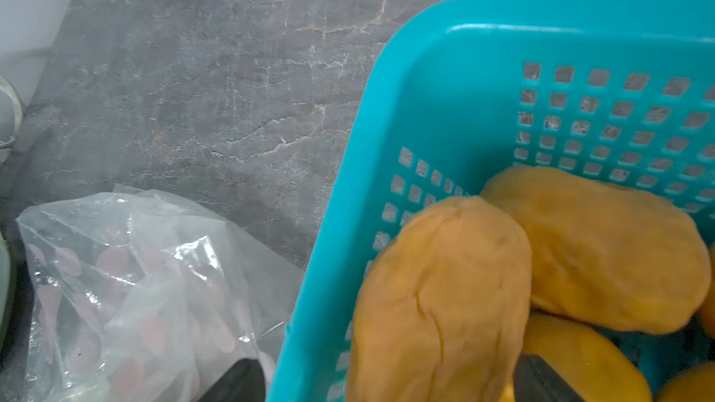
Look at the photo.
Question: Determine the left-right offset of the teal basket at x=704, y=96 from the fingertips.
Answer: Right by 4 inches

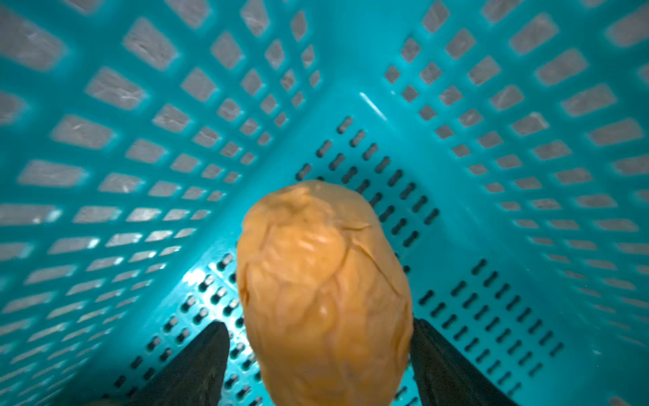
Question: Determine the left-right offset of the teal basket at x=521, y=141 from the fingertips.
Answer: Right by 3 inches

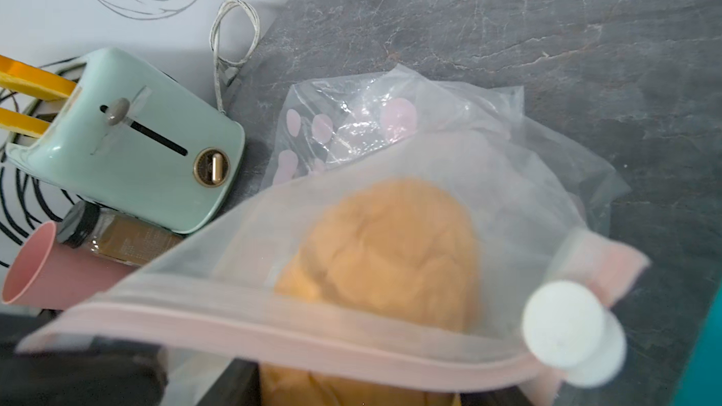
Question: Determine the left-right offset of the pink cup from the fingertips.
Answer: Left by 12 inches

